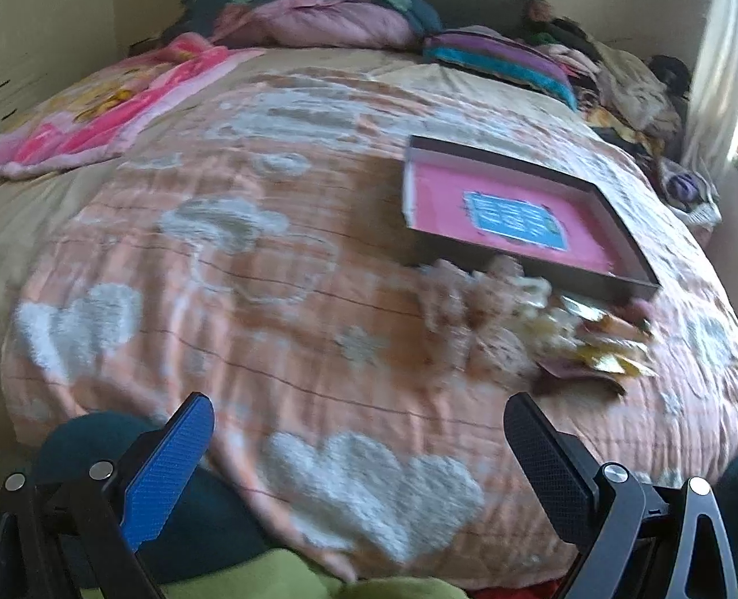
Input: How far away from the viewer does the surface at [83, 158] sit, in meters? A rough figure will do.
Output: 0.40
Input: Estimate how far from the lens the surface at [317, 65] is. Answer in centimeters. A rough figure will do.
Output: 87
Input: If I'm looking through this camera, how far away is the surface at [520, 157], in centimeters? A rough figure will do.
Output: 55
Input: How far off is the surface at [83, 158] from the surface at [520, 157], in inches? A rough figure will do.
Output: 29
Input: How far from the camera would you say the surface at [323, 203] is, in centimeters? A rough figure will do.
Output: 36
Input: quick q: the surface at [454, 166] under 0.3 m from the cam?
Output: nope
